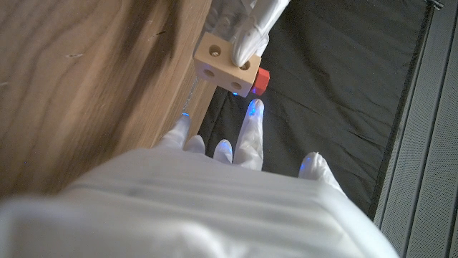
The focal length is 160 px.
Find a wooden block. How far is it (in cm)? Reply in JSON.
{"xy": [217, 70], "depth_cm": 15.7}
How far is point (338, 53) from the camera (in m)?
0.736
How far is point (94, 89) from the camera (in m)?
0.150
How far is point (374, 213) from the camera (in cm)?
65.5
